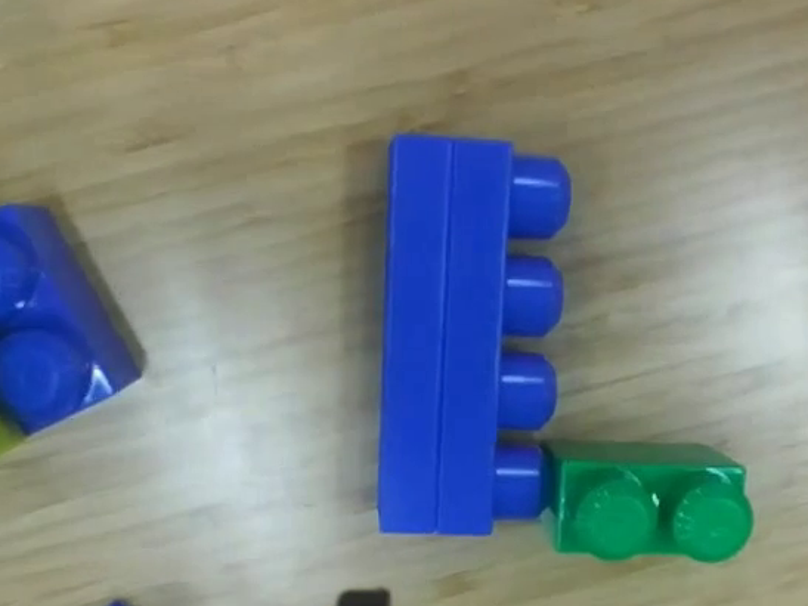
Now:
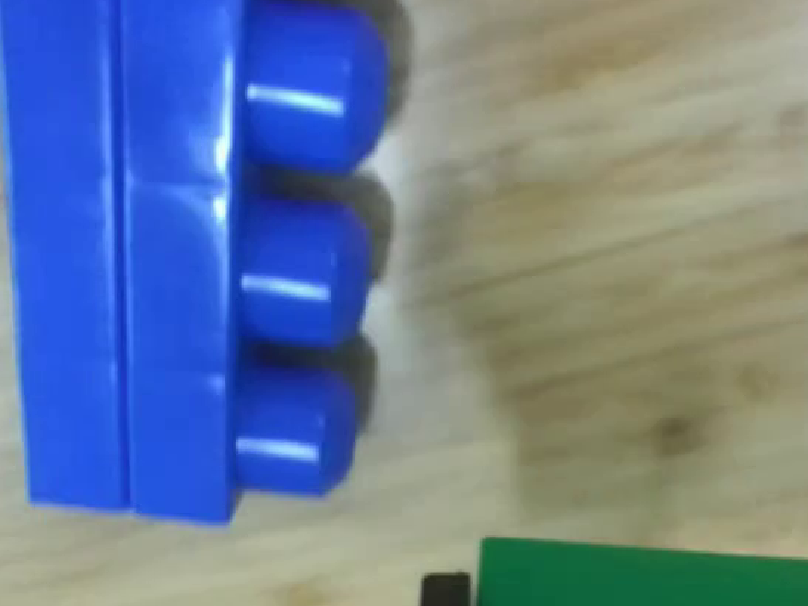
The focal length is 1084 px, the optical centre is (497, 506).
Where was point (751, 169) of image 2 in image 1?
[720, 332]
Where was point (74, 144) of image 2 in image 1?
[412, 295]
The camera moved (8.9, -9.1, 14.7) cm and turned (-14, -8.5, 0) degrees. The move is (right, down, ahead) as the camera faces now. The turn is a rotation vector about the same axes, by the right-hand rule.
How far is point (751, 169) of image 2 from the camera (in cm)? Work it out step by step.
Match in image 1: (720, 332)
Lens distortion: small
With the camera's turn undone = (720, 332) rotated by (14, 8.5, 0) degrees = (919, 28)
Shift in x = 919 − 751 = 168 px
Pixels from centre = 919 − 497 = 422 px
Depth = (focal length × move right − pixels from centre × move ahead) / shift = (1084 × 8.9 − 422 × 14.7) / 168 = (9647.6 − 6203.4) / 168 = 3444.2 / 168 = 20.5 cm
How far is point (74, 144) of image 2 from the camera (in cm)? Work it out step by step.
Match in image 1: (412, 295)
Lens distortion: small
With the camera's turn undone = (412, 295) rotated by (14, 8.5, 0) degrees = (574, 0)
Shift in x = 574 − 74 = 500 px
Pixels from centre = 574 − 497 = 77 px
Depth = (focal length × move right − pixels from centre × move ahead) / shift = (1084 × 8.9 − 77 × 14.7) / 500 = (9647.6 − 1131.9) / 500 = 8515.7 / 500 = 17.0 cm
